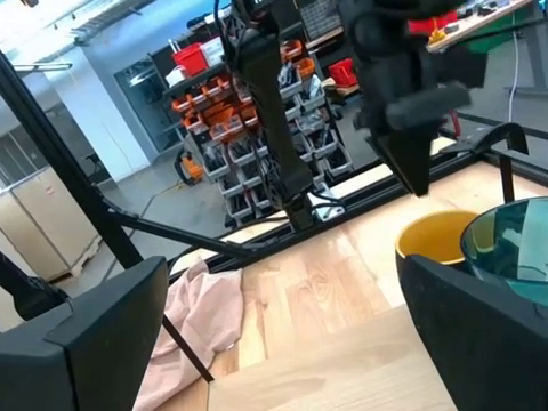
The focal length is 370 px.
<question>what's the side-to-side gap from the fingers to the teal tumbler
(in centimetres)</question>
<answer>Right by 20.6 cm.</answer>
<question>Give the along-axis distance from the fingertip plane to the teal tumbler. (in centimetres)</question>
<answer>Approximately 15.2 cm.</answer>
